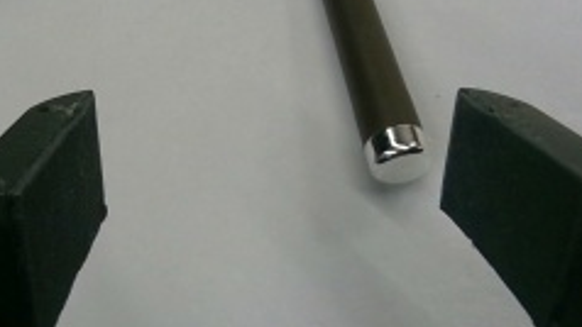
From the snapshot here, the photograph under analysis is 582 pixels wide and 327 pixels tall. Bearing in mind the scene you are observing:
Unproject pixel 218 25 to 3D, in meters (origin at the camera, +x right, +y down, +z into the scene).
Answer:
(-0.032, -0.061, 0.231)

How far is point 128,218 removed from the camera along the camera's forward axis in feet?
0.62

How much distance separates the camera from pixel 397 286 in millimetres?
158

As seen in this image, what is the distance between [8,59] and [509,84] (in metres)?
0.23

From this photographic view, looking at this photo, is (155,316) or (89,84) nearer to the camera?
(155,316)

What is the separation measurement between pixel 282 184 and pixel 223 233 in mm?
26

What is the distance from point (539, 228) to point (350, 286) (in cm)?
8.3

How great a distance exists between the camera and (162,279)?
0.17 metres

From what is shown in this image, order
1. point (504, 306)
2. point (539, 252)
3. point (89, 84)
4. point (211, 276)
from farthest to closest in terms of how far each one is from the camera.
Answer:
point (89, 84) > point (211, 276) > point (504, 306) > point (539, 252)

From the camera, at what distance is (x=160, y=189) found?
0.19 meters

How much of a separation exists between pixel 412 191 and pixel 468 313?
4.0 centimetres

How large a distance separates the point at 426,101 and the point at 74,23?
177 millimetres

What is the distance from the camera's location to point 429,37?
20.3cm

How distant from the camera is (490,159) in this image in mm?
96

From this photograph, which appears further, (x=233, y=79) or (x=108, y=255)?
(x=233, y=79)

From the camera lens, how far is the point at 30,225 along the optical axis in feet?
0.23

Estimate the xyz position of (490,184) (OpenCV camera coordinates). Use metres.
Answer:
(0.034, 0.003, 0.096)

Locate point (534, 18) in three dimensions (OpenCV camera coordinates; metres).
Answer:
(0.086, -0.052, 0.197)

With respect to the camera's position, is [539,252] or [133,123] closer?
[539,252]

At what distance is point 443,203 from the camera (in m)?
0.12

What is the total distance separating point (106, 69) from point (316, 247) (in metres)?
0.13

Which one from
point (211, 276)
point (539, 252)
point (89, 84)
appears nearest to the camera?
point (539, 252)

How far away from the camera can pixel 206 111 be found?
0.682 ft
